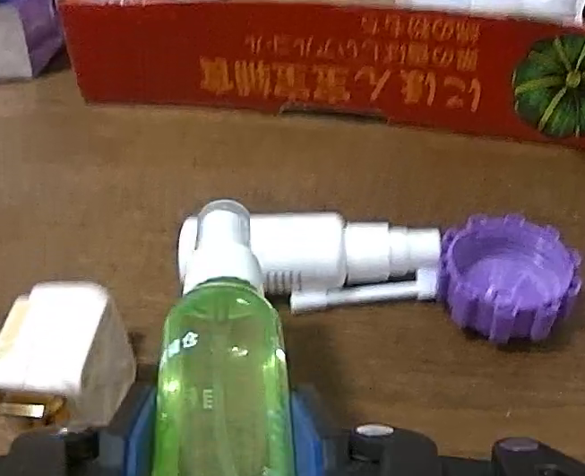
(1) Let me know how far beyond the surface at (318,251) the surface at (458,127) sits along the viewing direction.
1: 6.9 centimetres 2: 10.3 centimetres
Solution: 2
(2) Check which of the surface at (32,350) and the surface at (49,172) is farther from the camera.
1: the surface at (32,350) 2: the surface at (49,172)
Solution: 2
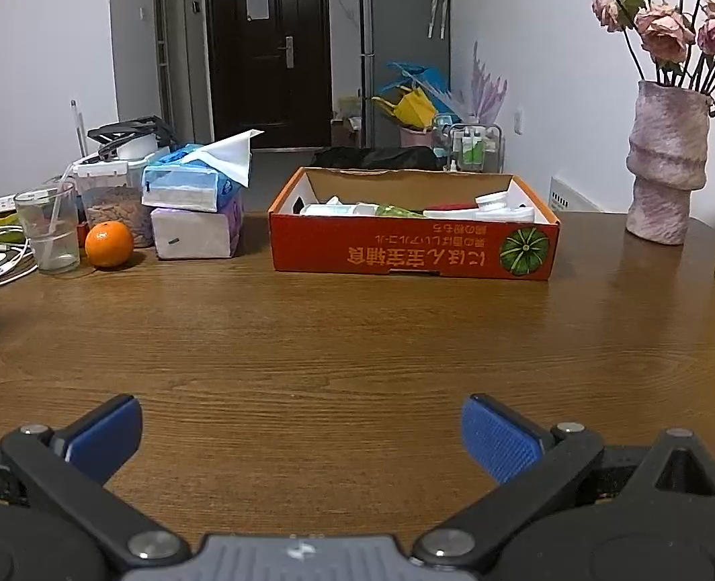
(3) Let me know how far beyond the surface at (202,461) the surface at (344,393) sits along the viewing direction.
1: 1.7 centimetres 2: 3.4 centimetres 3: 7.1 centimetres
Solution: 3
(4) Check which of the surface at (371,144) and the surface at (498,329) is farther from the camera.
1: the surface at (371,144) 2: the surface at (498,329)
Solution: 1
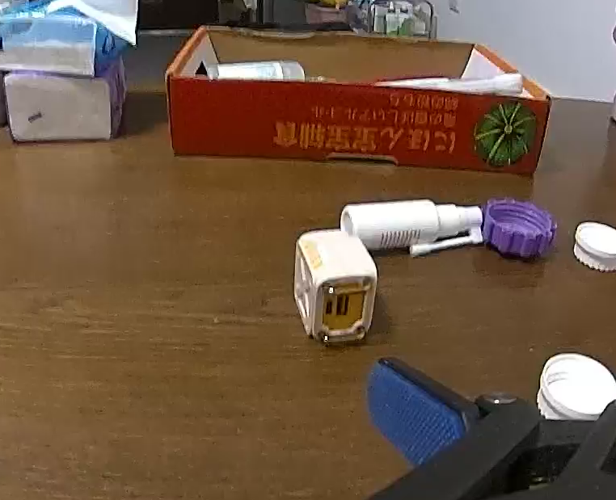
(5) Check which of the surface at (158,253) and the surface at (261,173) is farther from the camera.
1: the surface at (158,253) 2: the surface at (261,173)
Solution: 2
